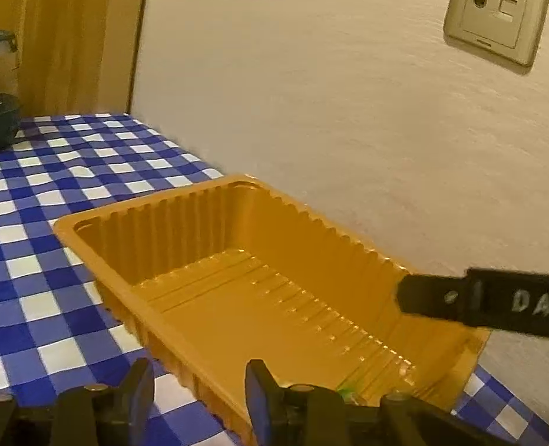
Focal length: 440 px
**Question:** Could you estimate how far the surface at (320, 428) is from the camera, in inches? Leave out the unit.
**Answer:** 3.2

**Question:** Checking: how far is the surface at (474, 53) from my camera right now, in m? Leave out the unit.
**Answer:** 0.326

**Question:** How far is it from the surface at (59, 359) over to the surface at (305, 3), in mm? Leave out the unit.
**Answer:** 419

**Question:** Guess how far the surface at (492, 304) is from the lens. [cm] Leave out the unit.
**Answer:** 13.7

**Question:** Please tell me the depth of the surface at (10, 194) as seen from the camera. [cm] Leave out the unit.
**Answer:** 42.0

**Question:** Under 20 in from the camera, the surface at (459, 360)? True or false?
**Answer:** True

